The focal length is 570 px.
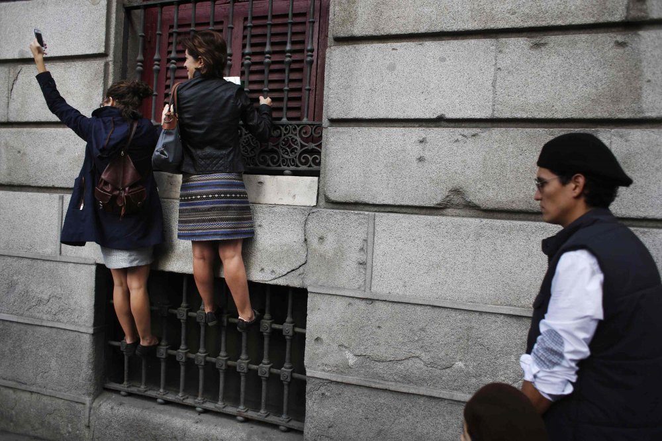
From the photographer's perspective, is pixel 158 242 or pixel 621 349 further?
pixel 158 242

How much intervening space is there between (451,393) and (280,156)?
2018 mm

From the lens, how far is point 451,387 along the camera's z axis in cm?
353

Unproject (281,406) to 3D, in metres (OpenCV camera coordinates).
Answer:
(-0.39, 1.44, 4.41)

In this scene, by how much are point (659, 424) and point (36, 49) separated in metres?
4.38

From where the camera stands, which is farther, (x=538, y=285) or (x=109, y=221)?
(x=109, y=221)

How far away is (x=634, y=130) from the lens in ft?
10.6

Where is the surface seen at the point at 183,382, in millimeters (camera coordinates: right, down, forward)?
(-1171, 1287, 4539)

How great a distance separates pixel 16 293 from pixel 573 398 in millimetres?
4605

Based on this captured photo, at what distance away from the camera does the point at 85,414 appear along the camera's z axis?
4613 mm

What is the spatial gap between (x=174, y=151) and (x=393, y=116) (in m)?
1.45

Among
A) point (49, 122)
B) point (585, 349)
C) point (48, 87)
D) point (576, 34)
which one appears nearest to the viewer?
point (585, 349)

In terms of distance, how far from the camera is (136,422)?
4.46m

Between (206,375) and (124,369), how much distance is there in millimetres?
731

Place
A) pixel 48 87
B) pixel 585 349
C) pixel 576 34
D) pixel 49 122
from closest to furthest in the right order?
1. pixel 585 349
2. pixel 576 34
3. pixel 48 87
4. pixel 49 122

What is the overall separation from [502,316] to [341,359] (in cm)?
108

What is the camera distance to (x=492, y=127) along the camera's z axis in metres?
3.50

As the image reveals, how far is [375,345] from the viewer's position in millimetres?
3697

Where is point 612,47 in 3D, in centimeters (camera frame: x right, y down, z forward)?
(161, -99, 325)

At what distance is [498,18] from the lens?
3.46m

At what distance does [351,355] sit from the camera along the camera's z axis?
12.3ft

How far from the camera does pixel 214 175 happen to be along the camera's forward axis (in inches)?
152

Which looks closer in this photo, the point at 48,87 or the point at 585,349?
the point at 585,349
